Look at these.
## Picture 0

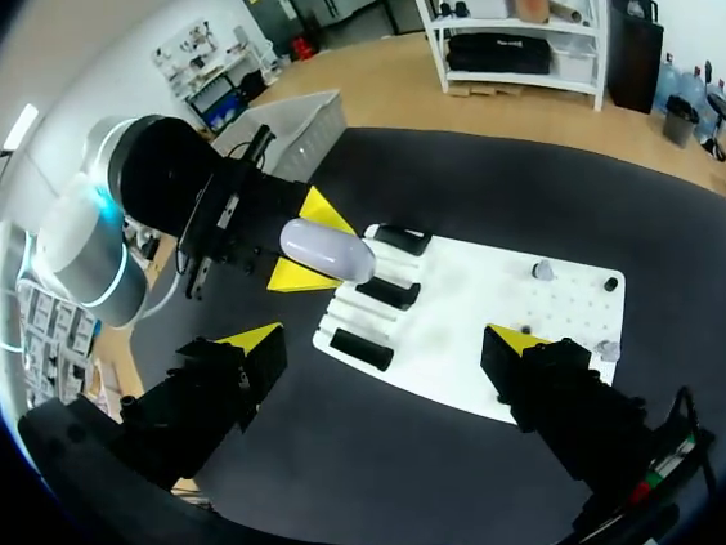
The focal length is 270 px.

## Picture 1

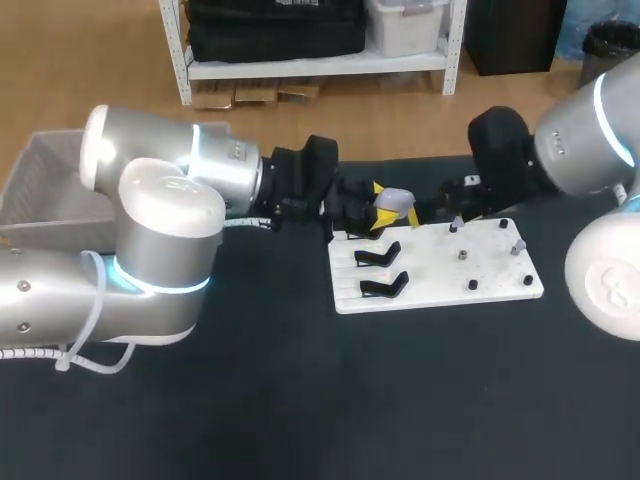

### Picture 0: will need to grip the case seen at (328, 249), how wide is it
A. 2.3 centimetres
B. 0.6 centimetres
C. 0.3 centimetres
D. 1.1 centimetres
A

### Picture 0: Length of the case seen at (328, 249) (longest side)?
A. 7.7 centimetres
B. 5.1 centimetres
B

